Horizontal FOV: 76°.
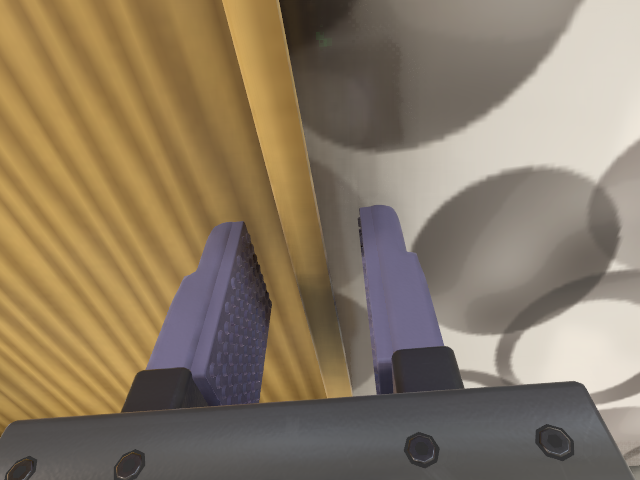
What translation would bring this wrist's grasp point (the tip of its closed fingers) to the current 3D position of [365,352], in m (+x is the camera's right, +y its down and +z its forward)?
(0.026, 0.051, 0.079)

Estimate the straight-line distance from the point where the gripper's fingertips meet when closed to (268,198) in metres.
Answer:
0.030

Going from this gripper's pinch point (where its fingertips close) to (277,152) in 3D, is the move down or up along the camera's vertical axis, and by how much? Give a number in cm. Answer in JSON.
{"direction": "up", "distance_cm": 2.5}

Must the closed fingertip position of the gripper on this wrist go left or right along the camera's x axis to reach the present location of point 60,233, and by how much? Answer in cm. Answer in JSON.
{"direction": "left", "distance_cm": 9.7}

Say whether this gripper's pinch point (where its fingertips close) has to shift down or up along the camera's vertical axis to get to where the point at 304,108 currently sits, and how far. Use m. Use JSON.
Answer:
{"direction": "up", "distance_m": 0.048}

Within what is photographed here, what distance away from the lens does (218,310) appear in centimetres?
9.4

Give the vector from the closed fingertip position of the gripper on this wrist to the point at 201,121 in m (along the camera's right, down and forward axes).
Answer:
(-0.034, -0.044, -0.003)

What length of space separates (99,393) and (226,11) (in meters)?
0.230

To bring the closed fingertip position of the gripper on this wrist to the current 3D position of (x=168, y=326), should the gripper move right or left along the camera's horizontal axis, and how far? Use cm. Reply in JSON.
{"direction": "left", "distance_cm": 3.1}

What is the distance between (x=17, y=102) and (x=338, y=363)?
12.8cm

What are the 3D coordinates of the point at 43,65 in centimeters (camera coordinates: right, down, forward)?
(-8.0, -5.0, 11.8)

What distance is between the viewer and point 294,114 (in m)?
0.079

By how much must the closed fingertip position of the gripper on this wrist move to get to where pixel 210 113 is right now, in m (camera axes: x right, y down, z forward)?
(-0.031, -0.046, -0.005)

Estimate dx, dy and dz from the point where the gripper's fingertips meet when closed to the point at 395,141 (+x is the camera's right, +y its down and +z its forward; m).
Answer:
(0.028, -0.039, 0.005)

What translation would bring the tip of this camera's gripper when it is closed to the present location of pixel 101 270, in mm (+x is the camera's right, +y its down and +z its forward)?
(-87, 6, 38)

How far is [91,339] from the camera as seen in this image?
199 millimetres

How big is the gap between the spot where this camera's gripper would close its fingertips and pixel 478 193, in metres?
0.067

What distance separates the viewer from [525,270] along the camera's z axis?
0.173m

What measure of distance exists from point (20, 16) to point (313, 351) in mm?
167

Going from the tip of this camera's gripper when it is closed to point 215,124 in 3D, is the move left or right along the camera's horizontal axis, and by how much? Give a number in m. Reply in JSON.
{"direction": "left", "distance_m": 0.030}
